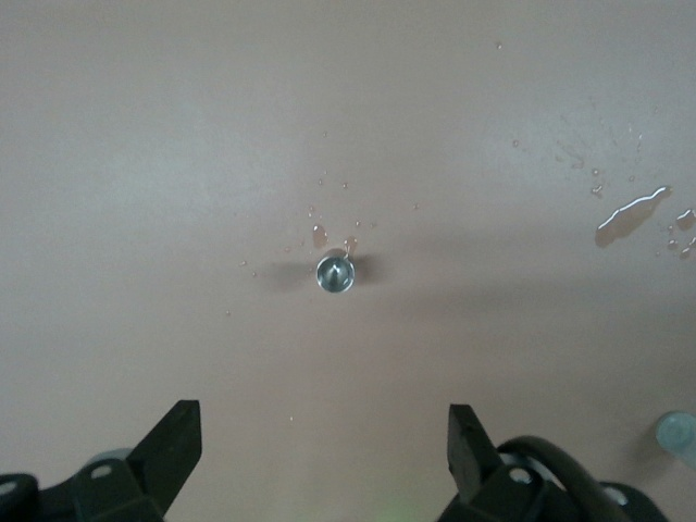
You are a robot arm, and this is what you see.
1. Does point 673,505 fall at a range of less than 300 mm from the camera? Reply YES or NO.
NO.
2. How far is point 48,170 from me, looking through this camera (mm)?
615 mm.
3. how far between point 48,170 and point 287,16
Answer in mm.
415 mm.
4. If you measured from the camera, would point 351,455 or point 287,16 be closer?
Point 287,16.
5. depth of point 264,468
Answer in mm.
696 mm.
